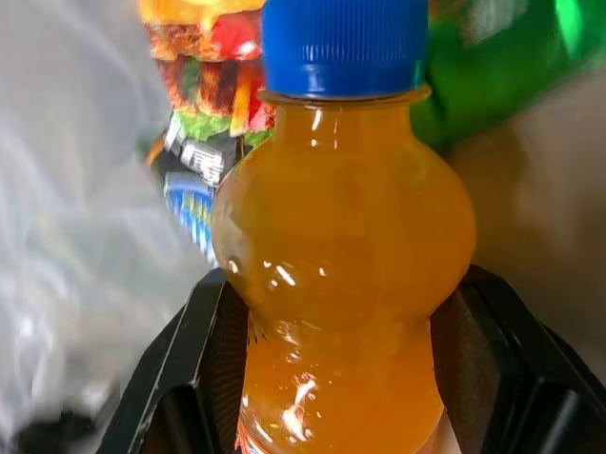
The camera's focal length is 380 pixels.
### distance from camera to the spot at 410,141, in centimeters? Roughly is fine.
roughly 7 centimetres

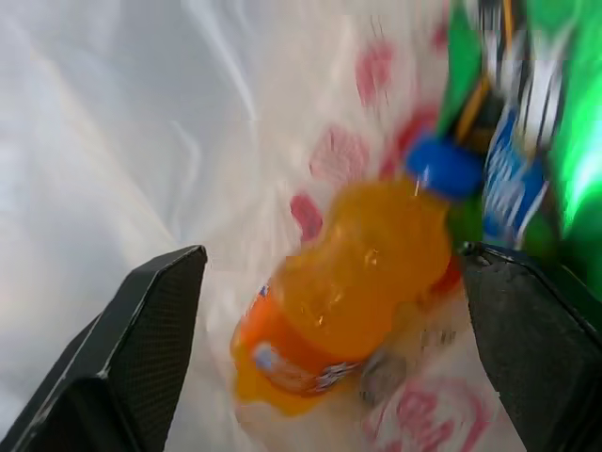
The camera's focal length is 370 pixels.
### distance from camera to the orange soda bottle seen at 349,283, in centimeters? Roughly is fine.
roughly 12 centimetres

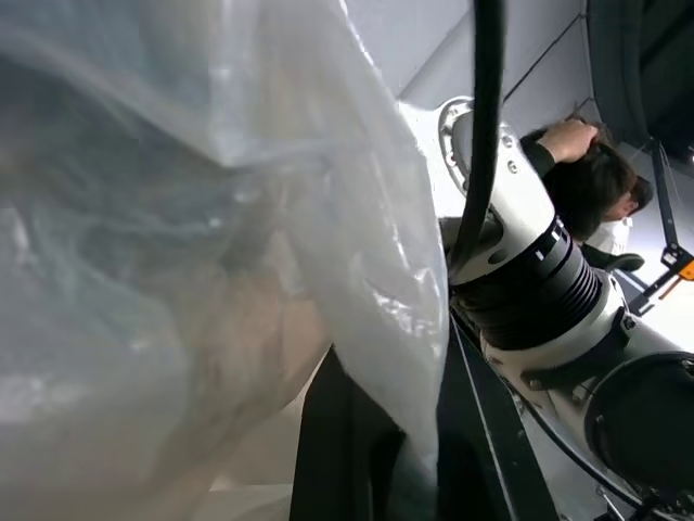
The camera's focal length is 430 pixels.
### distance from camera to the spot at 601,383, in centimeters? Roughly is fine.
roughly 18 centimetres

